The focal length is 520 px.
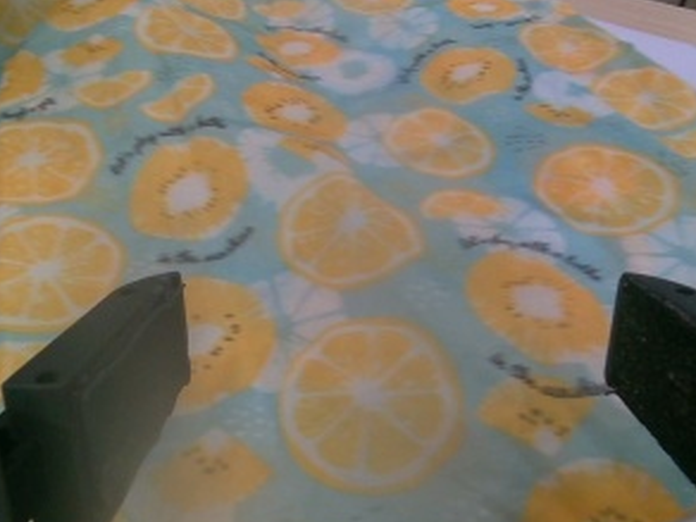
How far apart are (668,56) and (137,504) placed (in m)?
0.327

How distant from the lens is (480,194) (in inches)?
7.73

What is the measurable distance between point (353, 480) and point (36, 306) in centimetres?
11.6

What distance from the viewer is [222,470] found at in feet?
0.439

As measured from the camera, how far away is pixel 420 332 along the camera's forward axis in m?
0.160

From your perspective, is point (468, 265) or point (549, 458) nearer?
point (549, 458)

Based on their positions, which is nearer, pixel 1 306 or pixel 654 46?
pixel 1 306

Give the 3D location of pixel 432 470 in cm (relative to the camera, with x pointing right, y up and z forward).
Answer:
(2.2, -5.4, 13.2)

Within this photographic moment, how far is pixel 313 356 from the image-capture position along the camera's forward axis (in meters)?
0.156

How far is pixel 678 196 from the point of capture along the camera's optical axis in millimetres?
196

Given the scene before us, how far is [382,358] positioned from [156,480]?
0.227 feet

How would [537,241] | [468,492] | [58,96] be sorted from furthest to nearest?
[58,96] → [537,241] → [468,492]

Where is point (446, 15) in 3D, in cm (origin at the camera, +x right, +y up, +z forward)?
(5.7, 14.1, 29.8)

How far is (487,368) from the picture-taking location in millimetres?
151

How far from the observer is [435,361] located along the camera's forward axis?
15.3 cm

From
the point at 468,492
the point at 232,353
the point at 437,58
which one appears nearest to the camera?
the point at 468,492

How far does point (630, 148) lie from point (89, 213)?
217mm

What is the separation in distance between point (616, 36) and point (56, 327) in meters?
0.295

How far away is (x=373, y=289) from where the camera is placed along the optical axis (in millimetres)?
171

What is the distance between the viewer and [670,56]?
283mm

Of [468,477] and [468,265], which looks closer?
[468,477]

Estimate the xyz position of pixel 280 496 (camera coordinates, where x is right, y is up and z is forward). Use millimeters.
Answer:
(-17, -59, 129)

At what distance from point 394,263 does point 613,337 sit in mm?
87
